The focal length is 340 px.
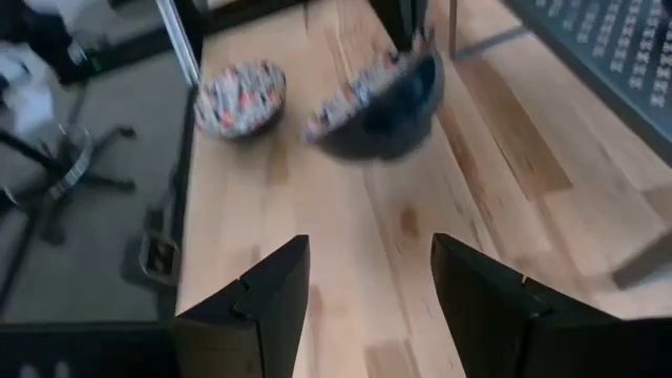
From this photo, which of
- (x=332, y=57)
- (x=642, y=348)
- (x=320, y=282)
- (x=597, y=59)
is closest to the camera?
(x=642, y=348)

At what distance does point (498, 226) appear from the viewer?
0.311 meters

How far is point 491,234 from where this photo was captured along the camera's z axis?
309 millimetres

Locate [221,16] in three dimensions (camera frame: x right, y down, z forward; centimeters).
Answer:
(-21.9, -31.8, 61.7)

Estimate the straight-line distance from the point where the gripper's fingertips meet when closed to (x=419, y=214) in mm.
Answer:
237

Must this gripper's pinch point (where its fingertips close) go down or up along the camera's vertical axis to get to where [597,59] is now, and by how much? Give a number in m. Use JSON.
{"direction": "up", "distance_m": 0.100}

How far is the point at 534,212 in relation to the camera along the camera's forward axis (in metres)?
0.309

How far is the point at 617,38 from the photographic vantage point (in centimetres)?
21.4

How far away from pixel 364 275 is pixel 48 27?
662mm

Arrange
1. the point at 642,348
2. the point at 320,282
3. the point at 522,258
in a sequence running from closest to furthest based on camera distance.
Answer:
the point at 642,348, the point at 522,258, the point at 320,282

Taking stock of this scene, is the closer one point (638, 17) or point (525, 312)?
point (525, 312)

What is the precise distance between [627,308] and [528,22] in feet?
0.742

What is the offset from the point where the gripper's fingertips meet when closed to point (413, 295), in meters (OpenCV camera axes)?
(0.052, 0.073, 0.190)

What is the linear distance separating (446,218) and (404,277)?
0.231 feet

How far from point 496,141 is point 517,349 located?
33.2 cm

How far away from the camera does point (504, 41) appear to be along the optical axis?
427 millimetres

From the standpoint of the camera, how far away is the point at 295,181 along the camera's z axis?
0.400 meters

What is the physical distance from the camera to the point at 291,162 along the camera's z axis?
0.416 metres

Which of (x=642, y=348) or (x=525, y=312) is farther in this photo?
(x=525, y=312)

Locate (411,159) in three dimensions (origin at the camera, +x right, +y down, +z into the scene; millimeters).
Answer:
(76, -35, 374)

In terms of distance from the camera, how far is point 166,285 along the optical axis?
356mm

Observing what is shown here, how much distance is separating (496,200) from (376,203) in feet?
0.379

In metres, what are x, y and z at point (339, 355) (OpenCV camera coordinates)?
(-0.002, 0.140, 0.290)

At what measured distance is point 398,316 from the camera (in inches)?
11.57

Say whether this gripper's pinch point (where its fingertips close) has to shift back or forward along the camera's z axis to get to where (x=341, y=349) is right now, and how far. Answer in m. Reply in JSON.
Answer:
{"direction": "forward", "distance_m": 0.183}

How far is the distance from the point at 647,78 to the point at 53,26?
0.787 m

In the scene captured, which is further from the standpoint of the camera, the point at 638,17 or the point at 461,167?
the point at 461,167
